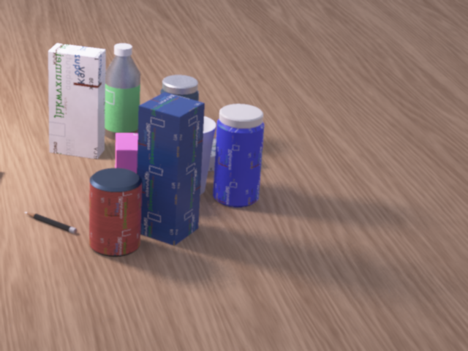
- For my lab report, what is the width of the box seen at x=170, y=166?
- 0.3 ft
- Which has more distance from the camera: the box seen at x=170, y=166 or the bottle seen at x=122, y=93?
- The bottle
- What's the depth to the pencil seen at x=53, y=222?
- 5.7 ft
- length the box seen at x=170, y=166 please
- 0.7 ft
